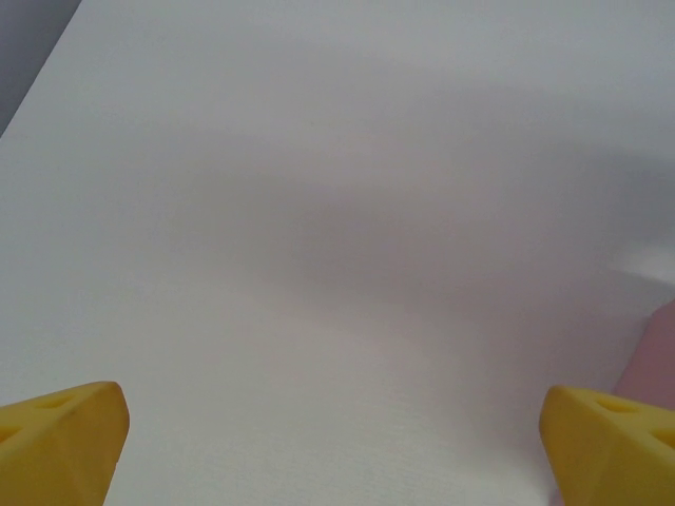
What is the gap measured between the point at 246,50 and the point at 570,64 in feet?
0.92

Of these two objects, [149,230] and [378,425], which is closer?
[378,425]

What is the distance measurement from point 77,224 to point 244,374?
0.16 meters

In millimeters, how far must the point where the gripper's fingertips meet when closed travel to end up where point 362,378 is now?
180

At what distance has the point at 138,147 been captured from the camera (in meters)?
0.31

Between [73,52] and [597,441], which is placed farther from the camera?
[73,52]

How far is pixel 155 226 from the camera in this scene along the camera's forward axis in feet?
0.97

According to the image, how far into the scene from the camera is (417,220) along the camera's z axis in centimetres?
30.4

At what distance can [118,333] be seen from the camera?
269 mm

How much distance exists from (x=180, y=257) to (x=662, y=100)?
1.361ft

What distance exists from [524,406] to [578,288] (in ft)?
0.31

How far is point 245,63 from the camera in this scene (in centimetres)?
34.3

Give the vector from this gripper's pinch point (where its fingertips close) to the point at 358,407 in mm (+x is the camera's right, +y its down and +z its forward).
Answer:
(13, 63, 167)

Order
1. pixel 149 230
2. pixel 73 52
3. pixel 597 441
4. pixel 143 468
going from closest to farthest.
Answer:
pixel 597 441 < pixel 143 468 < pixel 149 230 < pixel 73 52

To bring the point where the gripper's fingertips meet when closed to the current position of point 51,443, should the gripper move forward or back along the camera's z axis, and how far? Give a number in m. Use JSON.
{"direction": "back", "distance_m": 0.023}

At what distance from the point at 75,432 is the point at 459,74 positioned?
0.36 metres

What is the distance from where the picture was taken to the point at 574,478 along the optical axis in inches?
3.28

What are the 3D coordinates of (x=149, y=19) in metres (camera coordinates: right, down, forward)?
(-0.160, -0.202, 0.355)

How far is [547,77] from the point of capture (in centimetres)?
35.3

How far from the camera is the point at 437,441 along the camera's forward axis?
0.839ft

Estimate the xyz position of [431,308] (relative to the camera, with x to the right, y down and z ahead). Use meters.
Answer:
(0.067, 0.038, 0.283)

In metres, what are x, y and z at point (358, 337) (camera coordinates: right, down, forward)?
(0.016, 0.056, 0.275)

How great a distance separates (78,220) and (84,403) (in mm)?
258

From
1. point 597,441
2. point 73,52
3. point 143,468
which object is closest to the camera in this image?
point 597,441

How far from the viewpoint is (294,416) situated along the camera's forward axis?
10.11 inches

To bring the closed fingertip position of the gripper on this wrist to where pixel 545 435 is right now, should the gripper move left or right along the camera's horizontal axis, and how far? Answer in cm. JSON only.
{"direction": "right", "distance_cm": 4.6}
